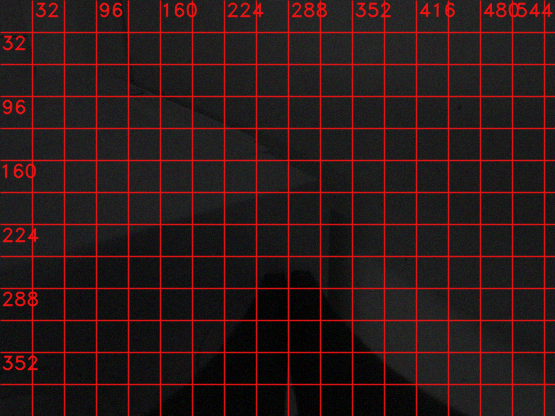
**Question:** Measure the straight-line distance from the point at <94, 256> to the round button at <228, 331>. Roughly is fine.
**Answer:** 3 centimetres

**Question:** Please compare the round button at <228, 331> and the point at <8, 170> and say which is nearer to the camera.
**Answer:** The round button at <228, 331>

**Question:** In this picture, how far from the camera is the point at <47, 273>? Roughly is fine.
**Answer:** 9 centimetres

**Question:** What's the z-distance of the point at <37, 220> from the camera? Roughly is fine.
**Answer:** 10 centimetres

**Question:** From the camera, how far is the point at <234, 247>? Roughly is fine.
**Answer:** 11 centimetres

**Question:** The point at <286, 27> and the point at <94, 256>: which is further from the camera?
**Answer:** The point at <286, 27>

